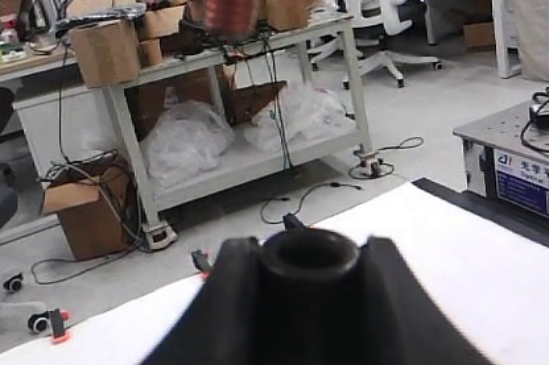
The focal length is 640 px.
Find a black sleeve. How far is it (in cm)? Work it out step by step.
Location: (302, 349)
Edges: (261, 333), (356, 337)
Size in pixels = sqrt((356 - 261)**2 + (337 - 333)**2) = 95 px
Real size ~ 1.6 cm
Distance from the camera = focal length * real size / size in pixels = 640 * 1.6 / 95 = 10.8 cm
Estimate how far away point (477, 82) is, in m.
3.554
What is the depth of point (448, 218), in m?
0.759
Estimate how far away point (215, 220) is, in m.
2.504
